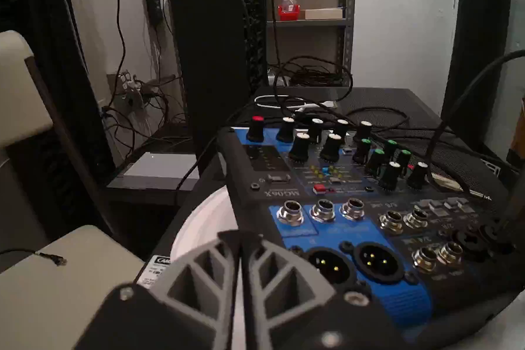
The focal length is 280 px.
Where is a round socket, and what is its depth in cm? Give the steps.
Pixel: (377, 263)
Edge pixels: (353, 253), (403, 274)
Apparent span = sqrt((403 - 353)**2 + (274 - 253)**2) = 54 px
True span ~ 2.1 cm
Depth = focal length * true span / apparent span = 280 * 2.1 / 54 = 10.9 cm
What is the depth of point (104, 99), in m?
1.32
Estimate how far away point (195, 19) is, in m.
0.52
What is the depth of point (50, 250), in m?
0.55
